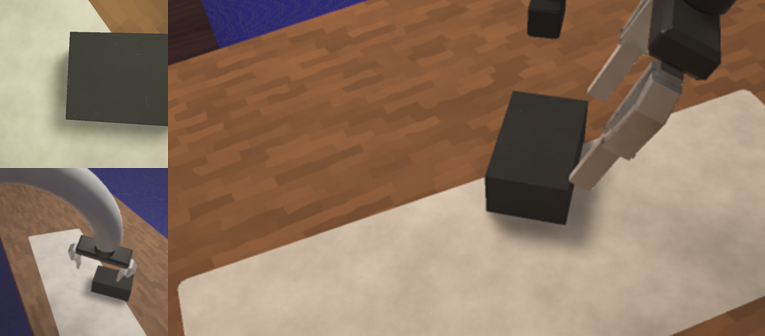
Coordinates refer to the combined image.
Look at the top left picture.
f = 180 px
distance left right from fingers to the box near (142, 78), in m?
right: 0.053 metres
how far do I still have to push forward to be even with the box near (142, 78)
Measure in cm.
6.4 centimetres
